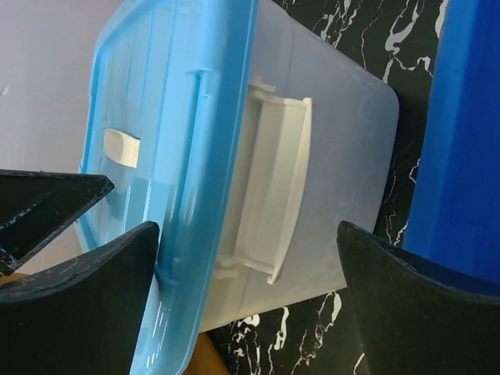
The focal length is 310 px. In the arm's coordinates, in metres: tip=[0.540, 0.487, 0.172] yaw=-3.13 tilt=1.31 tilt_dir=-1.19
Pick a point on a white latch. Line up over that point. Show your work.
White latch: pixel (273, 194)
Spot straight below the gripper: (249, 230)
Gap right in the image ≈ 0.007 m
Gap up in the image ≈ 0.018 m
Image right, in the arm's axes = (cos(yaw), sin(yaw)) = (cos(-3.13), sin(-3.13)) = (-1.000, -0.012)
Image up, in the arm's axes = (-sin(yaw), cos(yaw)) = (0.012, -1.000)
Move = gap right × image right + gap up × image up = 0.007 × (-1.000, -0.012) + 0.018 × (0.012, -1.000) = (-0.007, -0.018) m
New position = tip + move = (0.540, 0.487) + (-0.007, -0.018) = (0.533, 0.469) m
Length of the move = √((-0.007)² + (-0.018)²) = 0.019 m
Already lined up (within 0.02 m)? 0.019 < 0.02, so yes
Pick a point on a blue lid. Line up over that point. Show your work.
Blue lid: pixel (169, 80)
Spot straight below the gripper: (249, 230)
Gap right in the image ≈ -0.013 m
Gap up in the image ≈ 0.075 m
Image right, in the arm's axes = (cos(yaw), sin(yaw)) = (cos(-3.13), sin(-3.13)) = (-1.000, -0.012)
Image up, in the arm's axes = (-sin(yaw), cos(yaw)) = (0.012, -1.000)
Move = gap right × image right + gap up × image up = -0.013 × (-1.000, -0.012) + 0.075 × (0.012, -1.000) = (0.014, -0.075) m
New position = tip + move = (0.540, 0.487) + (0.014, -0.075) = (0.554, 0.412) m
Length of the move = √(0.014² + (-0.075)²) = 0.076 m
Already lined up (within 0.02 m)? 0.076 ≥ 0.02, so no
